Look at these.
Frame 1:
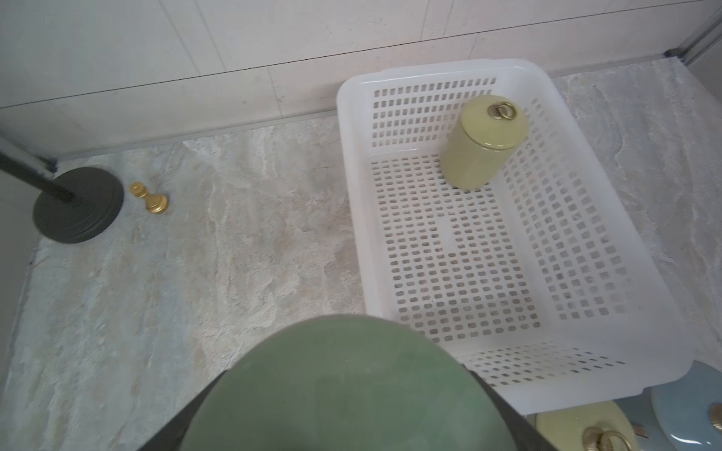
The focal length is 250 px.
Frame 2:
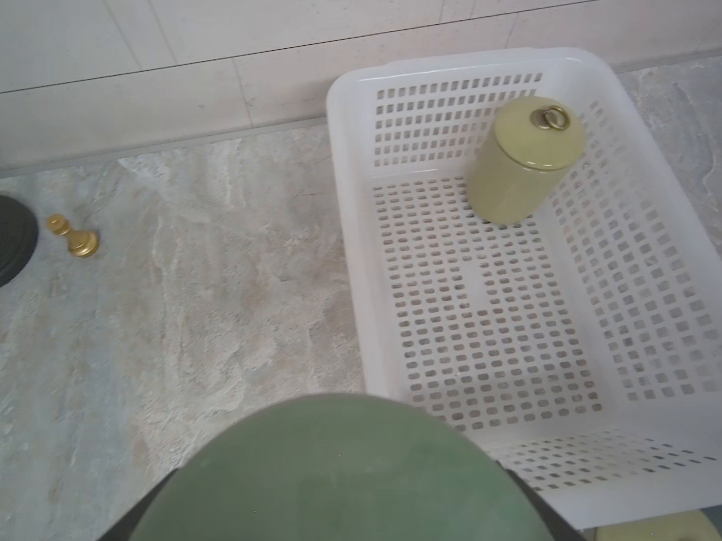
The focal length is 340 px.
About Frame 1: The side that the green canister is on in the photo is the right.
